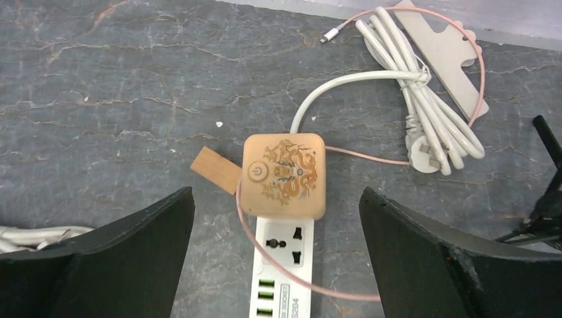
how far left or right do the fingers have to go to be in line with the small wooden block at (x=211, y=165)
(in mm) left by 61 millimetres
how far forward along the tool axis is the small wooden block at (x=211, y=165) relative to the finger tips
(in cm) about 8.1 centimetres
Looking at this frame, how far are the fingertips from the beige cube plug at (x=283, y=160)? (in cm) about 4.5 centimetres
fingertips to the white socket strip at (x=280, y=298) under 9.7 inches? yes
